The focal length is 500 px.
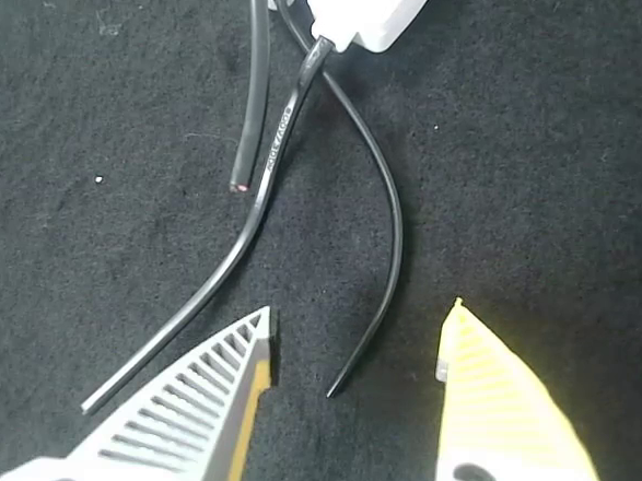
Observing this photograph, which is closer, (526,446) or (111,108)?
(526,446)

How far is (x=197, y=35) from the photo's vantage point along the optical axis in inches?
6.53

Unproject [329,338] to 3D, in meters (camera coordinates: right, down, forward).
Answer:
(0.003, 0.029, 0.148)

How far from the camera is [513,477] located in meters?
0.077

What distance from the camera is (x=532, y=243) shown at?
14.1 centimetres

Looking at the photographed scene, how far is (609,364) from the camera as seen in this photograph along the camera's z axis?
0.443 ft

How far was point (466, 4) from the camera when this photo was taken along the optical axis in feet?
0.494

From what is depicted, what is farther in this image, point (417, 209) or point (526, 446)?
point (417, 209)

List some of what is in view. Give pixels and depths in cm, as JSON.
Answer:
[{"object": "black cloth", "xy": [529, 142], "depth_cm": 14.4}]

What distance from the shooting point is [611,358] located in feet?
0.443

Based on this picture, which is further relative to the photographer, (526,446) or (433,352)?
(433,352)

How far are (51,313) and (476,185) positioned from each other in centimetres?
14.3

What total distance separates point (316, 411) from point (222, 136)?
0.091 metres

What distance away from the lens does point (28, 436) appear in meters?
0.163

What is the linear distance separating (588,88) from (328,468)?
13.0cm

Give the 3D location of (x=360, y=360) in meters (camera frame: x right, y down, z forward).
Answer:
(0.011, 0.035, 0.146)

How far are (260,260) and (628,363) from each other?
0.104m

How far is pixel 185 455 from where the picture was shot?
70 mm
